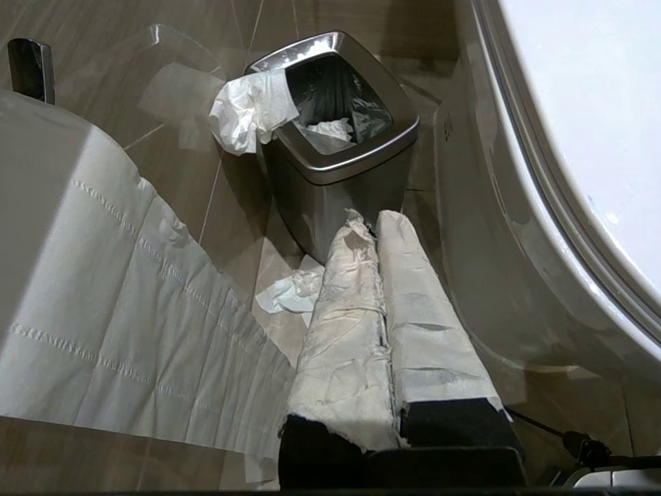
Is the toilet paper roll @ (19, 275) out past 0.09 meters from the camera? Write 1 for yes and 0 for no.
1
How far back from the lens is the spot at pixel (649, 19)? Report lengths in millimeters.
401 millimeters
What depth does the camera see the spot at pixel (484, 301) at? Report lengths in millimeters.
660 millimeters
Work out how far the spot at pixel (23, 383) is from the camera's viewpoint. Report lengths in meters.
0.137 meters
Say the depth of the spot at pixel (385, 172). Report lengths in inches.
22.7 inches
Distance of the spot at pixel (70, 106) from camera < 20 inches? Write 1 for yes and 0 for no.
1
